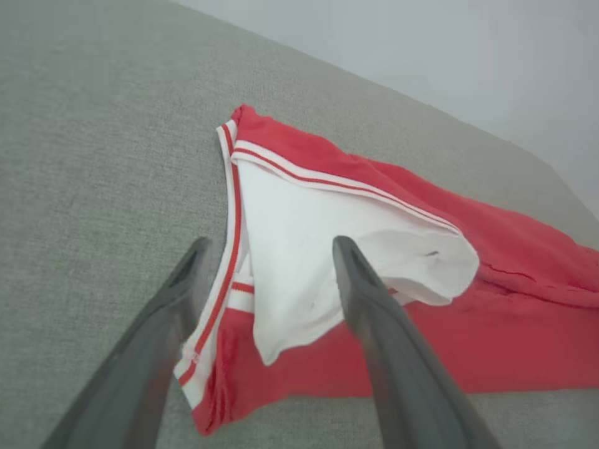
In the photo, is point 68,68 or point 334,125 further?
point 334,125

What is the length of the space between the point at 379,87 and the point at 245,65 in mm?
221

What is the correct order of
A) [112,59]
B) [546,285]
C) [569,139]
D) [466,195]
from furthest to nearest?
[569,139] > [466,195] > [546,285] > [112,59]

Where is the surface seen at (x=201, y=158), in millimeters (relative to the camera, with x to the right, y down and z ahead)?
(-63, -43, 191)

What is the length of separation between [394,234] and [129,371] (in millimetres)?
180

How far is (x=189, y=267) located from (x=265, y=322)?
69 mm

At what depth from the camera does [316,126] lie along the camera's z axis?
269mm

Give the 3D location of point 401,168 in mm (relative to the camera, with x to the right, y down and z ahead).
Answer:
(81, -45, 254)

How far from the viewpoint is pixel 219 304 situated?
14.6 centimetres

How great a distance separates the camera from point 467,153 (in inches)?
15.54

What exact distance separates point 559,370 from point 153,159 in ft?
1.081

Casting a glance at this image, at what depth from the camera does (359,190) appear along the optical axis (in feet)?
0.709

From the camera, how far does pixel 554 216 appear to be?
0.404 m

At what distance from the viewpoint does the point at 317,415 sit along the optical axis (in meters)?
0.148

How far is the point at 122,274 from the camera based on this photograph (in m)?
0.137

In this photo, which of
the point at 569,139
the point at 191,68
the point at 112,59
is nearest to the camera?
the point at 112,59

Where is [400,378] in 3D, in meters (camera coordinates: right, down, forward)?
(0.021, 0.032, 0.064)

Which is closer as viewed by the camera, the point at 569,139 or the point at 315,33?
the point at 315,33

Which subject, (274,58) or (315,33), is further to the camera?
(315,33)

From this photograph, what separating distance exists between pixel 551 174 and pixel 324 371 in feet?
1.965

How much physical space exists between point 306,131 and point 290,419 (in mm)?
208

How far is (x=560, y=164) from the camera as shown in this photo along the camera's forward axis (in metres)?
0.866

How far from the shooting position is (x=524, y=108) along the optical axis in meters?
0.725
